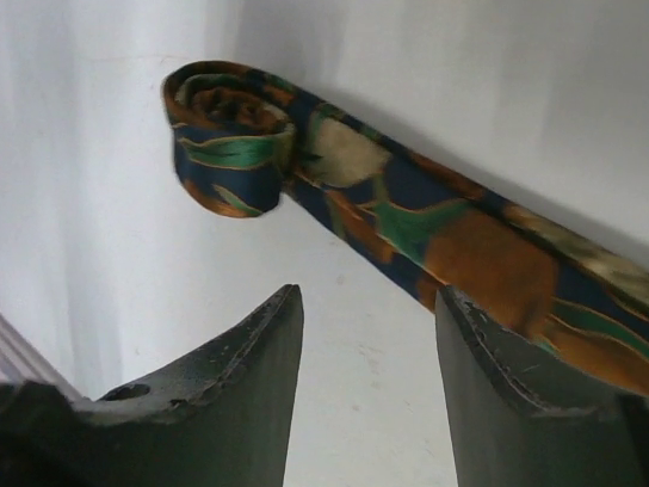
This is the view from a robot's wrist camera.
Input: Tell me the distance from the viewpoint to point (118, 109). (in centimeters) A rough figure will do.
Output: 36 cm
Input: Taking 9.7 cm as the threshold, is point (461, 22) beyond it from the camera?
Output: Yes
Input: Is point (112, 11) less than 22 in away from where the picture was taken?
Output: Yes
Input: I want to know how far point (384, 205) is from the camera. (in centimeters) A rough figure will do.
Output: 20 cm
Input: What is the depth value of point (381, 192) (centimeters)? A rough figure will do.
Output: 20 cm
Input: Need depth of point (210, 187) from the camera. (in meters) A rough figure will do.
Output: 0.21 m
